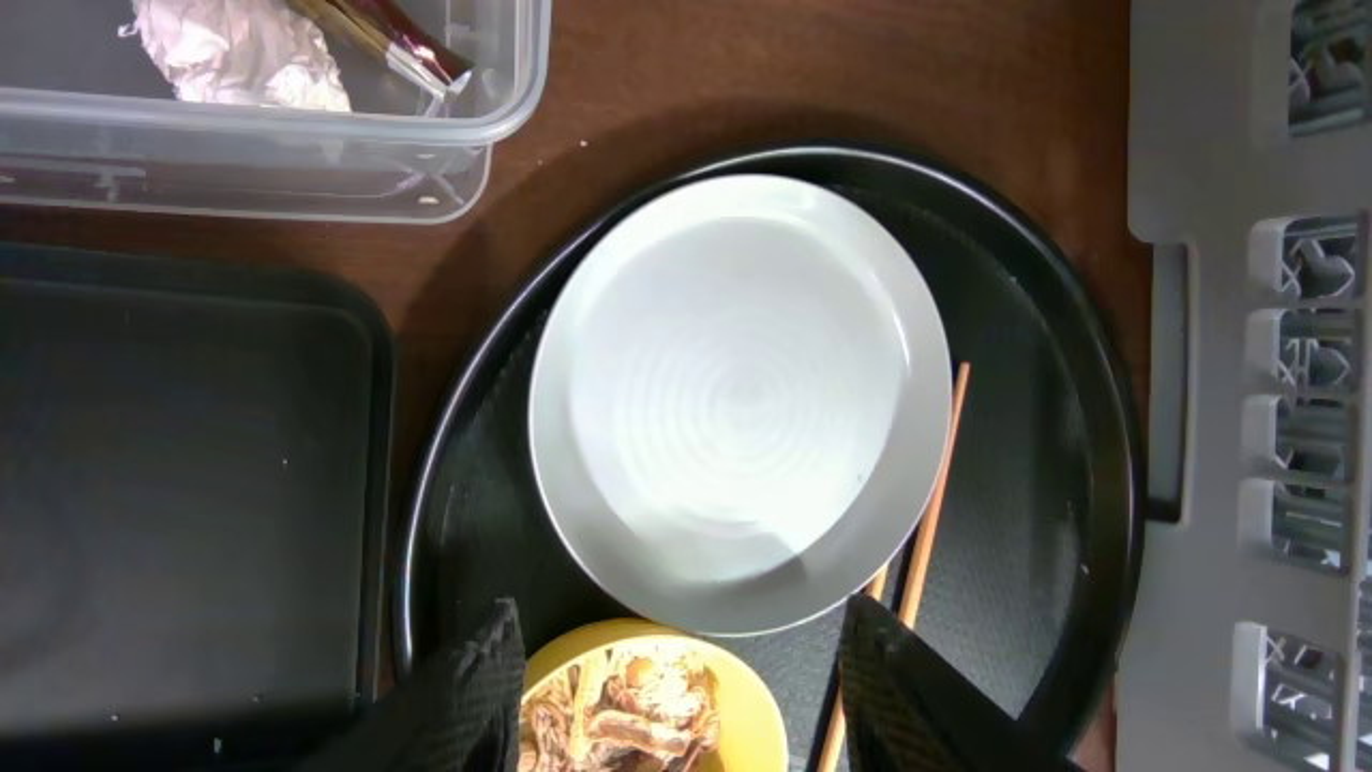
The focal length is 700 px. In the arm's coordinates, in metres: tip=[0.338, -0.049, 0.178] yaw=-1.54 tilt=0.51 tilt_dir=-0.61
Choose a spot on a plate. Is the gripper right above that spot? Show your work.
Plate: pixel (740, 393)
Going straight down, the gripper lands at: (536, 453)
Offset right in the image ≈ 0.089 m
Offset up in the image ≈ 0.021 m
Image right, in the arm's axes = (cos(yaw), sin(yaw)) = (cos(-1.54), sin(-1.54)) = (0.031, -1.000)
Image up, in the arm's axes = (-sin(yaw), cos(yaw)) = (1.000, 0.031)
Move = offset right · image right + offset up · image up = 0.089 · (0.031, -1.000) + 0.021 · (1.000, 0.031) = (0.024, -0.088) m
Target = tip + move = (0.338, -0.049) + (0.024, -0.088) = (0.362, -0.137) m
Length of the move = √(0.024² + (-0.088)²) = 0.091 m
Lined up (within 0.02 m)? 0.091 ≥ 0.02, so no
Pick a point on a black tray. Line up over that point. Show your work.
Black tray: pixel (1040, 532)
Going straight down, the gripper lands at: (536, 453)
Offset right in the image ≈ 0.263 m
Offset up in the image ≈ -0.054 m
Image right, in the arm's axes = (cos(yaw), sin(yaw)) = (cos(-1.54), sin(-1.54)) = (0.031, -1.000)
Image up, in the arm's axes = (-sin(yaw), cos(yaw)) = (1.000, 0.031)
Move = offset right · image right + offset up · image up = 0.263 · (0.031, -1.000) + (-0.054) · (1.000, 0.031) = (-0.046, -0.265) m
Target = tip + move = (0.338, -0.049) + (-0.046, -0.265) = (0.292, -0.314) m
Length of the move = √((-0.046)² + (-0.265)²) = 0.269 m
Lined up before the move (within 0.02 m)? 0.269 ≥ 0.02, so no
